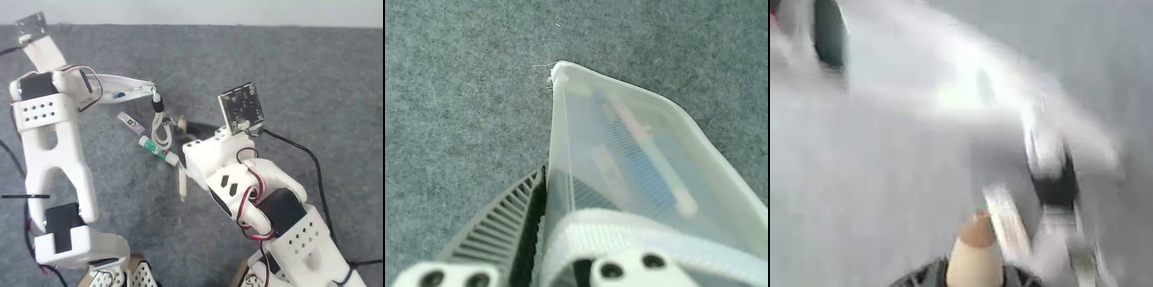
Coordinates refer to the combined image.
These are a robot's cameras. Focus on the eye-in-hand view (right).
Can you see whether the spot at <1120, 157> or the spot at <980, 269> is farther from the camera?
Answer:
The spot at <1120, 157>, I'd say.
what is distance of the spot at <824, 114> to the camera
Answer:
Somewhere near 0.518 m.
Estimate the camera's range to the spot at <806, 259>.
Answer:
0.410 m from the camera.
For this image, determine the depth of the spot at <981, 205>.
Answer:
Looks like 0.407 m.
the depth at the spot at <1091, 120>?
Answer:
It's roughly 0.444 m from the lens.
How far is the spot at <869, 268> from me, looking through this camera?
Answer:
Estimated at 0.393 m.
